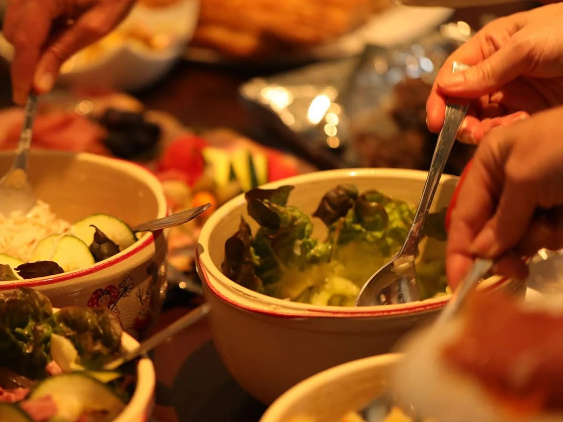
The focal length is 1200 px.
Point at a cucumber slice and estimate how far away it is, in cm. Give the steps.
Position in the image: (80, 398)
Edges: (37, 385), (121, 411)
Apparent size = √((121 - 37)² + (411 - 385)²) = 88 px
Physical size ≈ 3.4 cm
Distance from the camera = focal length · physical size / apparent size = 1200 · 3.4 / 88 = 46.4 cm
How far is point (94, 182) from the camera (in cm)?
64.7
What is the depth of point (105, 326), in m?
0.48
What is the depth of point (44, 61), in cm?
66.6
